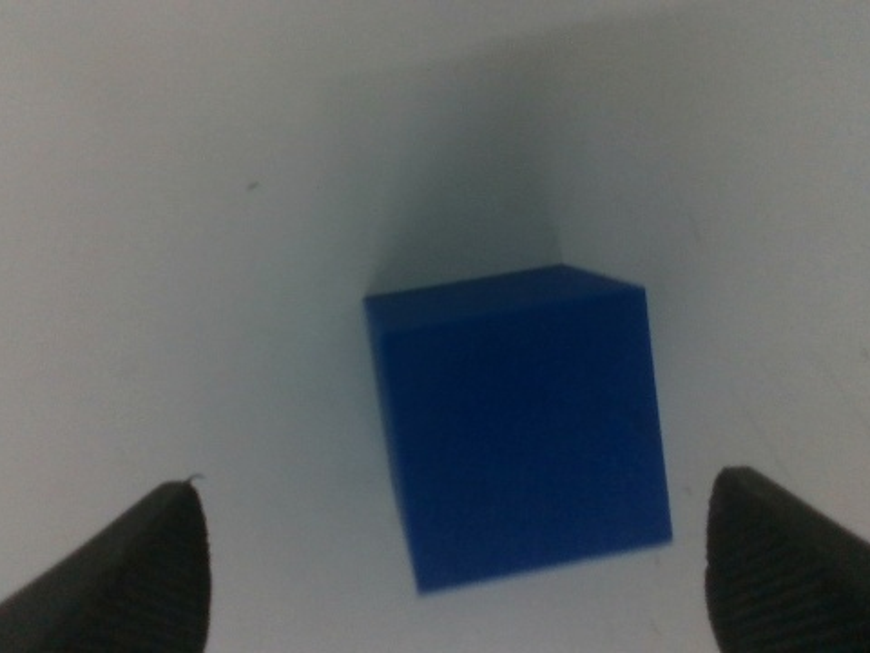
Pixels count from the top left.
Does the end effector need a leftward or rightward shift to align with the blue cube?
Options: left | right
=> right
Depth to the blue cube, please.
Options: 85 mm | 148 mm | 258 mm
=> 148 mm
